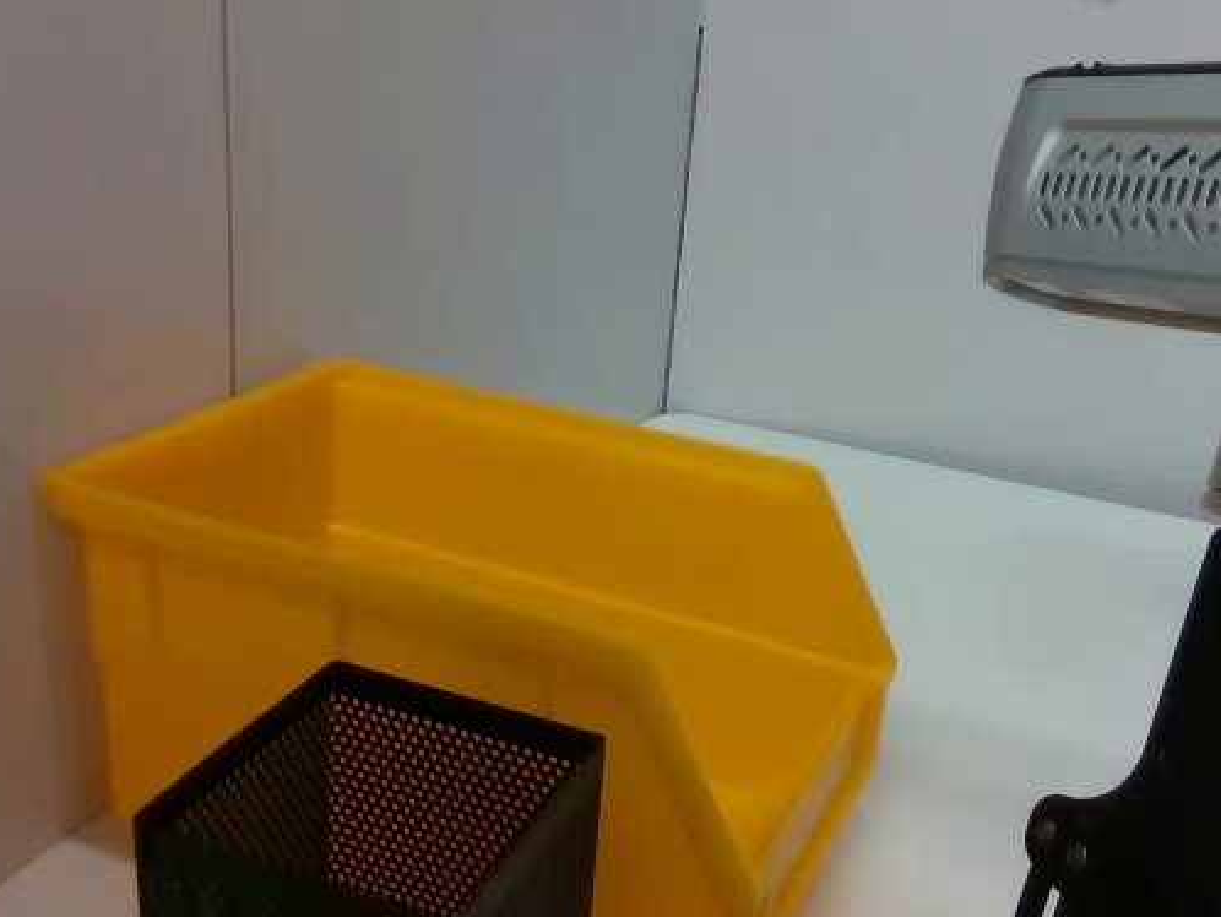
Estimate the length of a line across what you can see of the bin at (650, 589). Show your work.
Actual size ≈ 23.9 cm
Opposite edges: (90, 600), (864, 777)
Size in the image = √((864 - 90)² + (777 - 600)²) = 794 px
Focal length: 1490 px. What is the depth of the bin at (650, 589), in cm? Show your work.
Depth = focal length × actual size / size in the image = 1490 × 23.9 / 794 = 44.9 cm
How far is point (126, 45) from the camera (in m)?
0.411
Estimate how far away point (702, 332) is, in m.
0.868
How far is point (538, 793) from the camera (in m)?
0.341
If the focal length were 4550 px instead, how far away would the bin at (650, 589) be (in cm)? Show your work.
Depth = focal length × actual size / size in the image = 4550 × 23.9 / 794 = 137.0 cm
